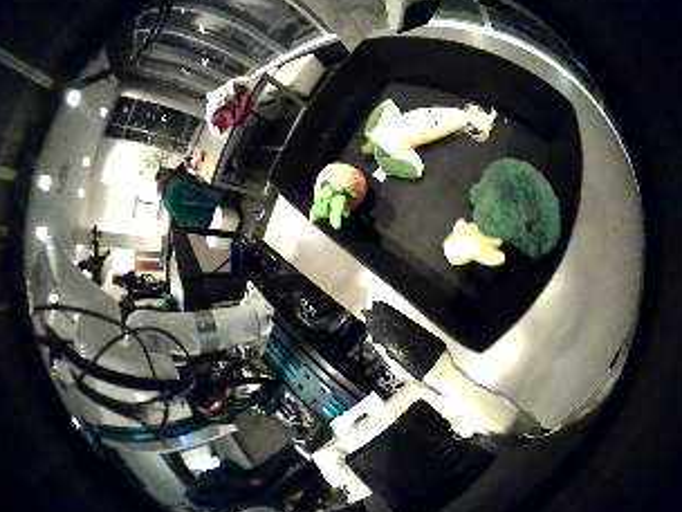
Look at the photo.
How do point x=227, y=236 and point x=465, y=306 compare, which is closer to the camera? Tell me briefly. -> The nearer to the camera, of point x=227, y=236 and point x=465, y=306, is point x=465, y=306.
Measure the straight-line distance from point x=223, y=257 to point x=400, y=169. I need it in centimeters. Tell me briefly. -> The distance from point x=223, y=257 to point x=400, y=169 is 239.5 cm.
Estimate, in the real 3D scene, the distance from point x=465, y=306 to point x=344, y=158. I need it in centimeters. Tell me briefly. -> Taking depth into account, point x=465, y=306 and point x=344, y=158 are 37.7 cm apart.
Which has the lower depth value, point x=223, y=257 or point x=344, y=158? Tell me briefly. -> Out of point x=223, y=257 and point x=344, y=158, closest to the camera is point x=344, y=158.
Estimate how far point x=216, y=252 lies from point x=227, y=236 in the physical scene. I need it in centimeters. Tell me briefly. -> Point x=227, y=236 and point x=216, y=252 sit about 131.0 cm from each other.
